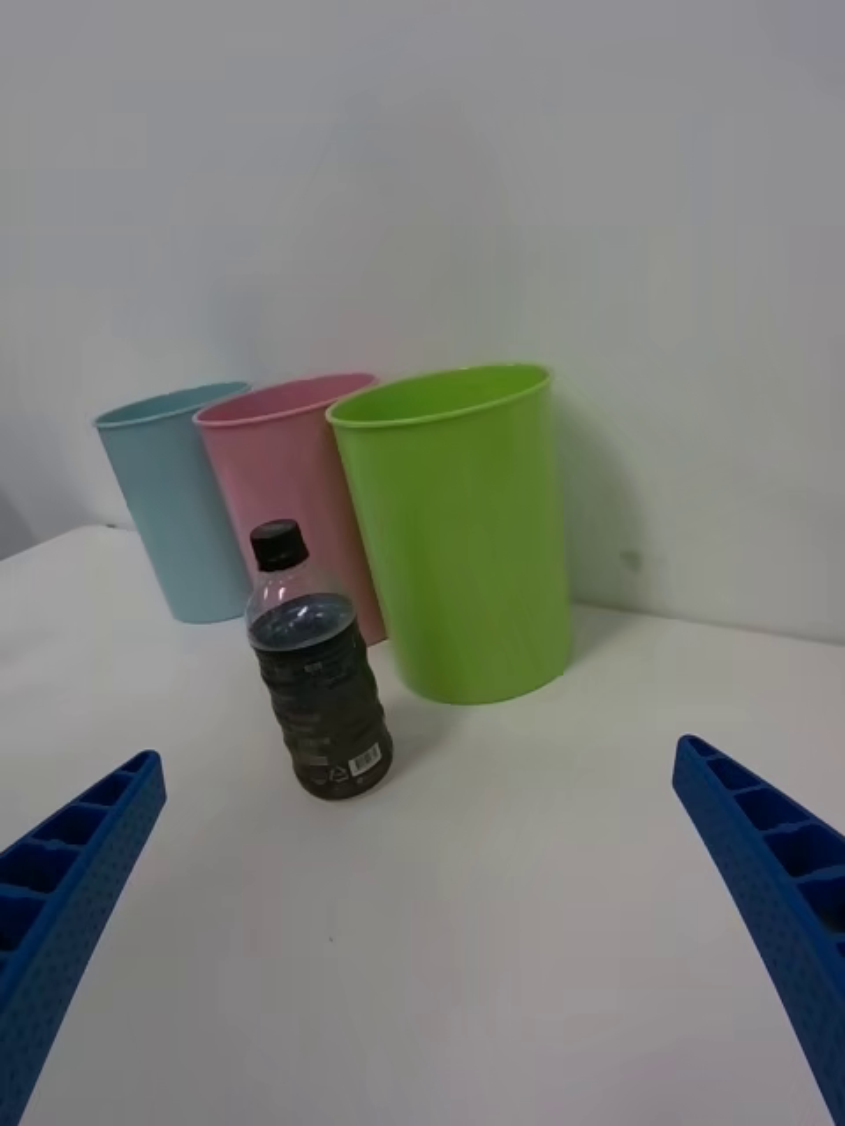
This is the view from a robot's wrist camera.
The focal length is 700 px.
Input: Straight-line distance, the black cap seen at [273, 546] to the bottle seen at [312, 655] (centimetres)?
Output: Close to 6.8 centimetres.
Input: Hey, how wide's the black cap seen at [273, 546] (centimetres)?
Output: Something like 2.9 centimetres.
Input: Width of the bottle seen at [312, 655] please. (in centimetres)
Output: The bottle seen at [312, 655]: about 6.4 centimetres.
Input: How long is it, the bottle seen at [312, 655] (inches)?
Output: Around 7.3 inches, longest side.
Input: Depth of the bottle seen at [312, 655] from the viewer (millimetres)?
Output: Roughly 408 millimetres.
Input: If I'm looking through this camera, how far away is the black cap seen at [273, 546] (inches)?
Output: The black cap seen at [273, 546] sits about 15.7 inches away.
